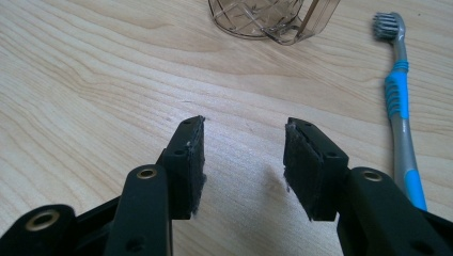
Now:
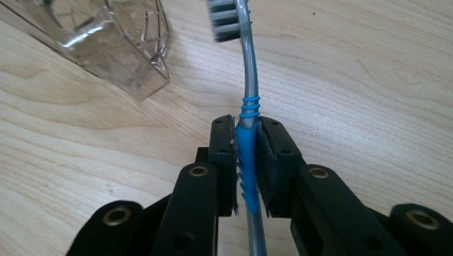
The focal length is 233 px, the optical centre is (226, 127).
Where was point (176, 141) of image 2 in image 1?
[320, 90]
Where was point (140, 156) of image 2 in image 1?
[282, 100]
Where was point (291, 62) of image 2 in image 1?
[412, 43]
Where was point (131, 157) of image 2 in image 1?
[272, 100]
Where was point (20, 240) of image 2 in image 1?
hidden
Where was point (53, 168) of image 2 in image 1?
[178, 103]
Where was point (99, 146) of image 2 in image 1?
[234, 88]
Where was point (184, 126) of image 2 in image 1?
[325, 79]
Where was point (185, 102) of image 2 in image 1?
[321, 61]
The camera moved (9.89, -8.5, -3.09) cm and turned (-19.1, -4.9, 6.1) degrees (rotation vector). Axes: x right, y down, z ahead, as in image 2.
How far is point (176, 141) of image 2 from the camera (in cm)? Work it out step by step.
Match in image 1: (320, 90)
Lens distortion: small
Without the rotation = (320, 90) rotated by (19.1, 4.9, -6.1) degrees = (349, -15)
Disparity in x = 349 - 176 = 173 px
Pixels from centre = 349 - 226 = 123 px
Depth = (focal length · move right - pixels from centre · move ahead) / disparity = (233 · 9.89 - 123 · (-3.09)) / 173 = (2304.37 - (-380.07)) / 173 = 2684.44 / 173 = 15.5 cm
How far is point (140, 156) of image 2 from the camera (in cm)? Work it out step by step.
Match in image 1: (282, 100)
Lens distortion: small
Without the rotation = (282, 100) rotated by (19.1, 4.9, -6.1) degrees = (303, 5)
Disparity in x = 303 - 140 = 163 px
Pixels from centre = 303 - 226 = 77 px
Depth = (focal length · move right - pixels from centre · move ahead) / disparity = (233 · 9.89 - 77 · (-3.09)) / 163 = (2304.37 - (-237.93)) / 163 = 2542.3 / 163 = 15.6 cm
